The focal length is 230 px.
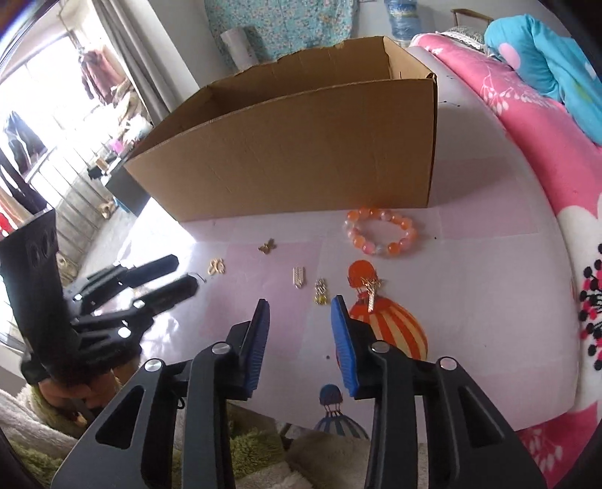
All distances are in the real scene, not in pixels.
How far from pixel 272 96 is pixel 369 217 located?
26.5 centimetres

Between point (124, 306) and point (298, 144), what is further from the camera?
point (124, 306)

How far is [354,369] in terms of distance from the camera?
0.230 ft

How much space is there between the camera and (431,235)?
156 millimetres

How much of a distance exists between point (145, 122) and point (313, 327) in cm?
186.8

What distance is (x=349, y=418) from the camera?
0.364ft

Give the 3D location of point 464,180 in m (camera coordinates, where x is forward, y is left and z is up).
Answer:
(0.167, -0.155, 0.063)

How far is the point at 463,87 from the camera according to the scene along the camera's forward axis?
0.777 feet

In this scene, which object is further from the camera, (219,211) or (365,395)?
(219,211)

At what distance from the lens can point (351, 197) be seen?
0.181 m

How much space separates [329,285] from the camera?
0.166 meters

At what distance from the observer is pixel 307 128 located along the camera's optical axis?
13.1cm

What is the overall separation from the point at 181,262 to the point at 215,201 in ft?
0.263

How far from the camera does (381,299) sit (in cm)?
14.7

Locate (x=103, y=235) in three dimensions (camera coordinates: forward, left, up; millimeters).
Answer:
(1520, 1736, 119)

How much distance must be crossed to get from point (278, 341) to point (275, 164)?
5.07 inches

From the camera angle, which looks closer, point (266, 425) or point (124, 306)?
point (266, 425)

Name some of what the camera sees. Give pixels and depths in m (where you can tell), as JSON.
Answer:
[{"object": "small gold chain", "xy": [320, 291]}, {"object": "glossy worktop", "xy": [488, 301], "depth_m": 0.115}, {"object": "window", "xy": [48, 124]}]
